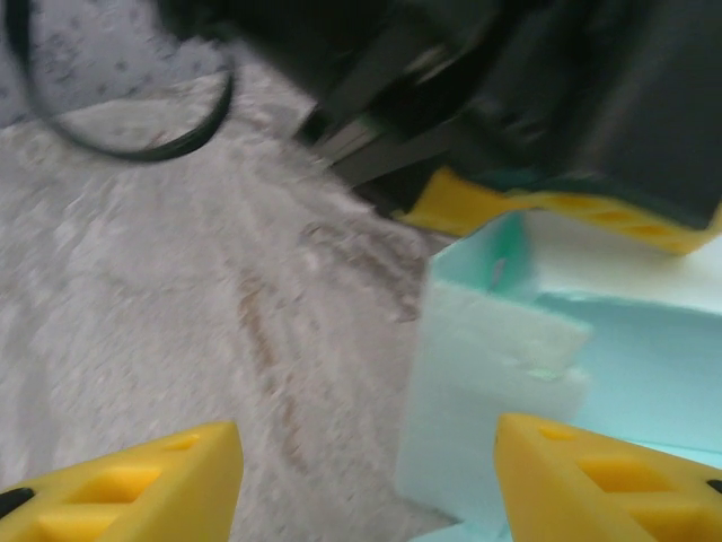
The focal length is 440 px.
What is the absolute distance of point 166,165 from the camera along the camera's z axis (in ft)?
1.134

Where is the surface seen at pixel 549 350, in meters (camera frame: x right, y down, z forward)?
(0.045, 0.019, 0.106)

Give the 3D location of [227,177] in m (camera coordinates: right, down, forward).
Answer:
(-0.103, -0.071, 0.334)

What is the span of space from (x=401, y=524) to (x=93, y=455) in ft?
0.405

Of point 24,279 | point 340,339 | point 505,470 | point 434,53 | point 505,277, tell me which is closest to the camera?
point 434,53

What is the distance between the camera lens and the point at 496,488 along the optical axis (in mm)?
145

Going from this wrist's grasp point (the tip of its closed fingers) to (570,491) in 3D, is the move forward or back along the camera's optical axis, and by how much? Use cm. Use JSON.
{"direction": "back", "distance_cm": 3.1}

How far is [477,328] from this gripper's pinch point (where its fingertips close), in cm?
4.0

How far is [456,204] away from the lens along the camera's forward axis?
144 mm

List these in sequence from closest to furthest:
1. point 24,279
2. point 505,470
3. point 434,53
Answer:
point 434,53 → point 505,470 → point 24,279

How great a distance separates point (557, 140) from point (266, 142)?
0.335m

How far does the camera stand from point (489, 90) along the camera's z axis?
0.069 meters

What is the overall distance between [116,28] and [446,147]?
50.5 cm

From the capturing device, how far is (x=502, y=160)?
0.076 meters

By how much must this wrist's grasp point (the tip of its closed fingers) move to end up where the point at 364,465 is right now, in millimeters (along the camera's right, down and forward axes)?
(0, 41, 81)

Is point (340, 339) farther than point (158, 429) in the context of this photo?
Yes

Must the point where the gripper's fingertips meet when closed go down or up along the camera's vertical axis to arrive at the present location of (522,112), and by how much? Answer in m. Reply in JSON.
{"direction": "up", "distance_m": 0.062}

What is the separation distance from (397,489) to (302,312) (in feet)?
0.333

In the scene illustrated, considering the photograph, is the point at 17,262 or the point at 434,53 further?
the point at 17,262

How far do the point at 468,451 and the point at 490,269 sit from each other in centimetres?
5.8

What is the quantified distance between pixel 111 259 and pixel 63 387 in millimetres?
90

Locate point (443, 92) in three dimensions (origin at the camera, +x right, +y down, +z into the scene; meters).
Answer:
(0.016, -0.035, 0.085)

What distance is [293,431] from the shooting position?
0.184m

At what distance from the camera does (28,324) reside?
0.727ft

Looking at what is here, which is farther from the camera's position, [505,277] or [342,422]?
[342,422]

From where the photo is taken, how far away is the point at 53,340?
0.705ft

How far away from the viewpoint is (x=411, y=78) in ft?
0.263
